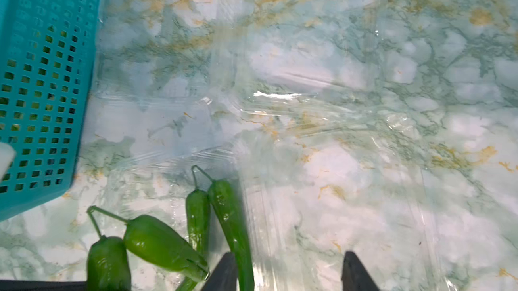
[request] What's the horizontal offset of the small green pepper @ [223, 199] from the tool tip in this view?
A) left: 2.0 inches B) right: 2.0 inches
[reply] A
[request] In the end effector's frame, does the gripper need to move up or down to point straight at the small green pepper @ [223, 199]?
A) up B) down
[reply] B
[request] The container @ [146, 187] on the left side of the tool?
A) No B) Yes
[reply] B
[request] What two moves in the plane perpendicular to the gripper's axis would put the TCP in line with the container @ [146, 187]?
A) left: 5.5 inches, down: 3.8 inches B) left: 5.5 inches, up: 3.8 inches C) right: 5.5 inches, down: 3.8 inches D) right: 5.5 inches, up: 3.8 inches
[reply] A
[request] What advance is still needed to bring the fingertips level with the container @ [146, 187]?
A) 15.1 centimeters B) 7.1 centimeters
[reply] A
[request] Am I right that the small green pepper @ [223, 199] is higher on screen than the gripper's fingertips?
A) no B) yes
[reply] B
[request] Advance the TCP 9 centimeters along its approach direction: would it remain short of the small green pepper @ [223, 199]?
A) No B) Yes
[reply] B
